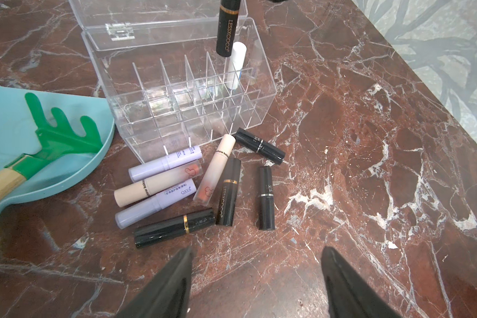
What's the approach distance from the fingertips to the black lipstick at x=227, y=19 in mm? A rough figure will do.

About 171 millimeters.

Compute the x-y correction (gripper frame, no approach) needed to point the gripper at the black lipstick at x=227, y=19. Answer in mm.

30 millimeters left, 117 millimeters up.

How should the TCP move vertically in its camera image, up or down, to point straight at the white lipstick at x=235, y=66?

Up.

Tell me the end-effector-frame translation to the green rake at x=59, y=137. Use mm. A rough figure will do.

216 millimeters left, 11 millimeters up, 125 millimeters forward.

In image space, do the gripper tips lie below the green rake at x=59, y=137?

Yes.

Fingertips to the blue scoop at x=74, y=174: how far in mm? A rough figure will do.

About 201 millimeters.

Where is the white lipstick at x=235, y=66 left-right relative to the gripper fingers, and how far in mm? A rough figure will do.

29 millimeters left.

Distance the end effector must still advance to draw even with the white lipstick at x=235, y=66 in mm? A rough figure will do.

About 229 millimeters.

